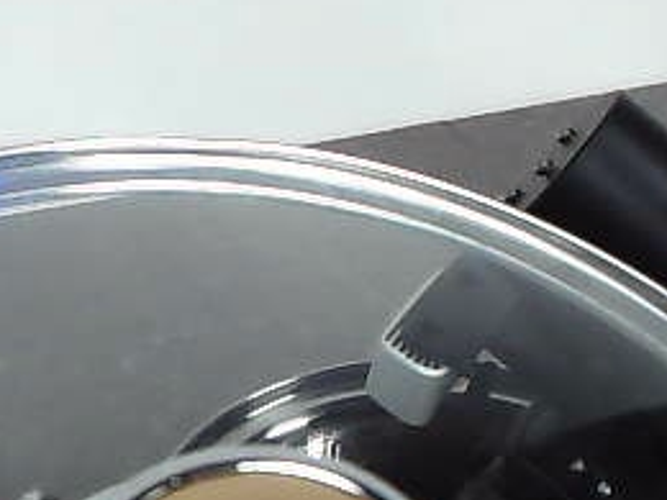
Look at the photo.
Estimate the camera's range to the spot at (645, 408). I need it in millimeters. 211 millimeters.
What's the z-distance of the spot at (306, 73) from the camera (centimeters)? 91.4 centimeters.
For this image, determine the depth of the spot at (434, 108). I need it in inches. 38.5 inches.
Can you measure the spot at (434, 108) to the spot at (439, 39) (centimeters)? 6.2 centimeters.
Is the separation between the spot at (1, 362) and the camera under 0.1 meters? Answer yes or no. No.
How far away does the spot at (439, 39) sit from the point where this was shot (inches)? 37.1 inches.
